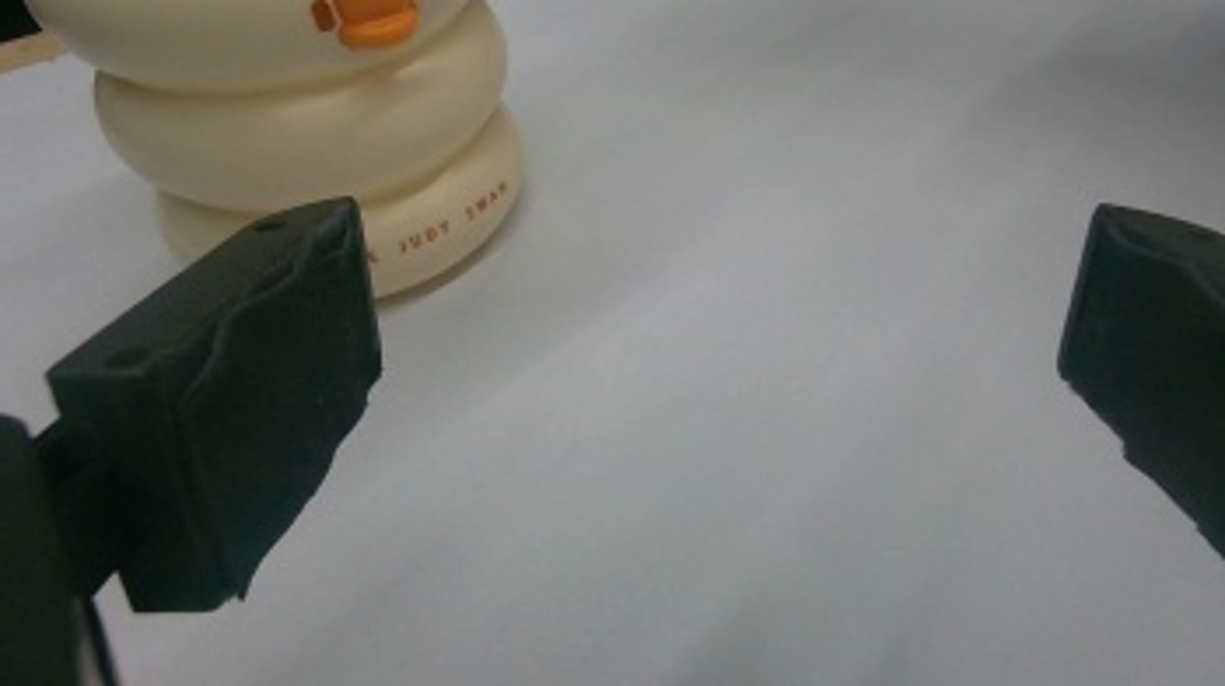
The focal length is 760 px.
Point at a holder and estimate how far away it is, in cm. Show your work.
Pixel: (299, 75)
Opposite edges: (95, 102), (503, 38)
Size in pixels = √((503 - 95)² + (102 - 38)²) = 413 px
True size ≈ 9.7 cm
Distance = focal length × true size / size in pixels = 760 × 9.7 / 413 = 17.8 cm
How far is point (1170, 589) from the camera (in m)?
0.143
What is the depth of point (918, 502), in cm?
15.8
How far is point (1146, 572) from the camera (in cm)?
14.5
